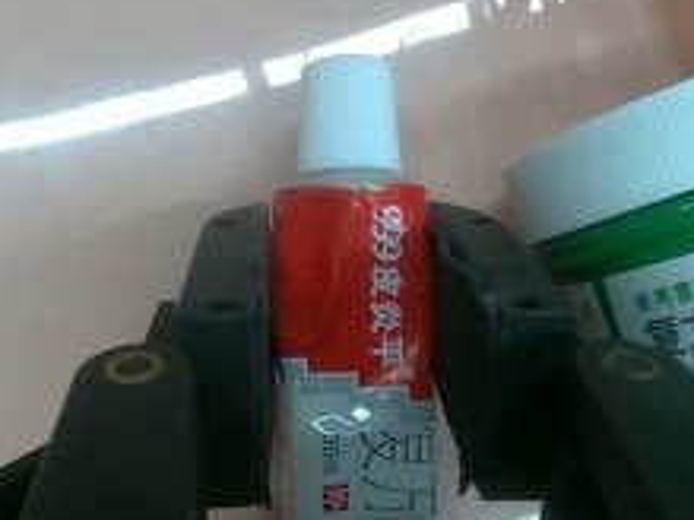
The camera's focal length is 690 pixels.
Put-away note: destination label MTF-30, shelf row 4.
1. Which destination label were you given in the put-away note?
The destination label is MTF-30.
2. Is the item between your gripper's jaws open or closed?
It is closed, with its cap on.
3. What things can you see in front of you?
A red and white tube, a green container with a white lid, and black gripper jaws.
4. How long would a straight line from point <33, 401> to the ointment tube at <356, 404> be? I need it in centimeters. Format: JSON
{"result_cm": 5.2}
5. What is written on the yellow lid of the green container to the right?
The lid is white, not yellow, and no writing is visible on it.
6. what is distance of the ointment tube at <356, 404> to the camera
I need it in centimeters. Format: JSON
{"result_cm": 8.8}
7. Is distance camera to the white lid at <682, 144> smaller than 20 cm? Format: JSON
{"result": true}
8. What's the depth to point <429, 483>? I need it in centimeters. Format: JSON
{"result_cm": 9.1}
